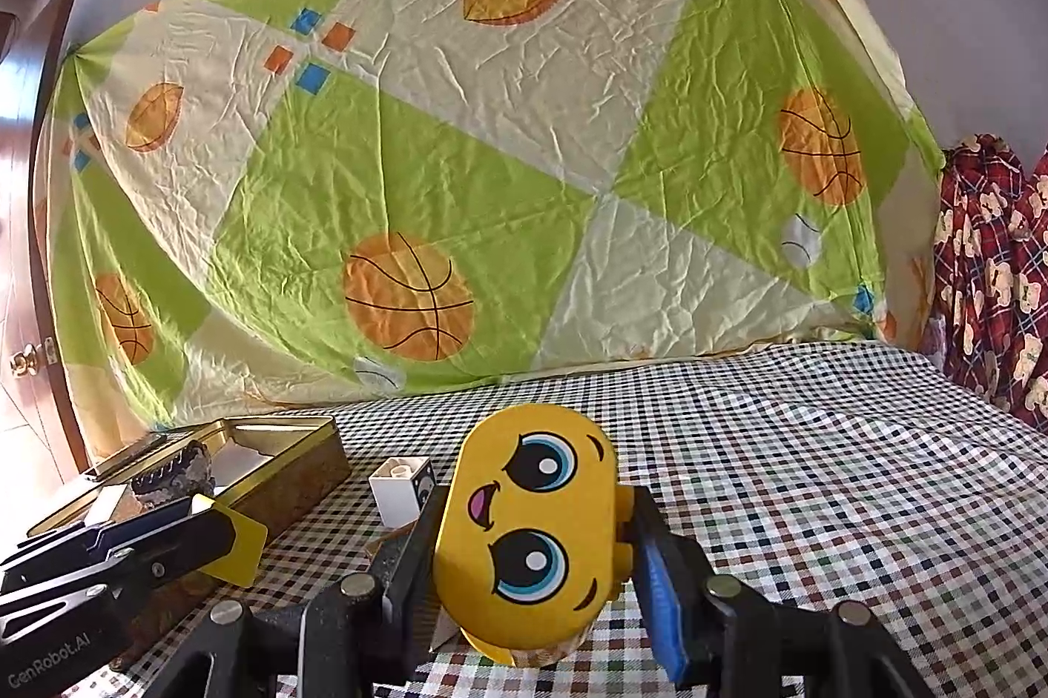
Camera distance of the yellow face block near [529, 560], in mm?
88 millimetres

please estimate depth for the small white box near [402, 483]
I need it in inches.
10 inches

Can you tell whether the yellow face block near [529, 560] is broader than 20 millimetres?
yes

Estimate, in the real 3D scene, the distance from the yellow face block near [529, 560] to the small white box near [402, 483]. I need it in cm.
20 centimetres

